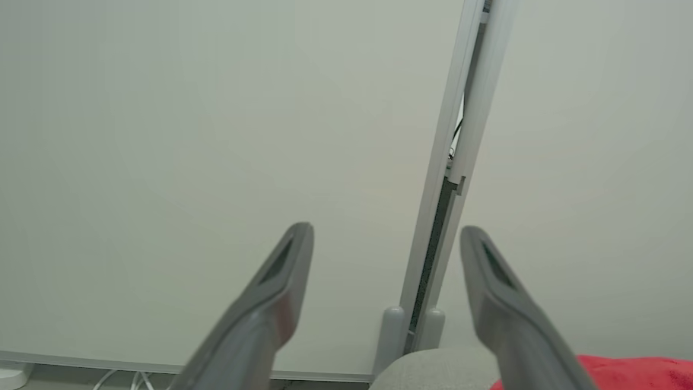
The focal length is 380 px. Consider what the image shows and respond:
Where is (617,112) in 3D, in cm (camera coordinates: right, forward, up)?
(44.4, 56.8, 13.9)

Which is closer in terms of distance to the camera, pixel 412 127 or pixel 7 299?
pixel 412 127

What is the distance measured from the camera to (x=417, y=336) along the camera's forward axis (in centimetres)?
70.0

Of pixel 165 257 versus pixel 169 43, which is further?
pixel 165 257

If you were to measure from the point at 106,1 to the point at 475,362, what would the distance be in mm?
648

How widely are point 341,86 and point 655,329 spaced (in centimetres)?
82.2

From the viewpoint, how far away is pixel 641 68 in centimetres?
54.6

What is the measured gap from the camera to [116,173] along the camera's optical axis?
23.23 inches

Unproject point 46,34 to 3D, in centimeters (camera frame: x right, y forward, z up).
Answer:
(-39.6, 53.4, 21.2)

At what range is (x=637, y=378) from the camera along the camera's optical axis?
8.53 inches

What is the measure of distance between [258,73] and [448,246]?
1.351 ft

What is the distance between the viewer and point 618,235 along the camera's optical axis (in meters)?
0.636

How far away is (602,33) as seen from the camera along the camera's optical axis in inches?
20.94

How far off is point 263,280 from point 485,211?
23.38 inches

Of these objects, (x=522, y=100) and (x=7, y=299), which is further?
(x=7, y=299)

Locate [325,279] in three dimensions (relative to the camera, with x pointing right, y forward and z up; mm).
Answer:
(-37, 653, -148)

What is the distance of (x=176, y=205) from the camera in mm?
607

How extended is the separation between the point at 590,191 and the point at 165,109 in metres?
0.695

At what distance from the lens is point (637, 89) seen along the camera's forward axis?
556 millimetres

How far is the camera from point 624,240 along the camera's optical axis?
639mm

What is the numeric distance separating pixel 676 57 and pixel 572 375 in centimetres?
73.3
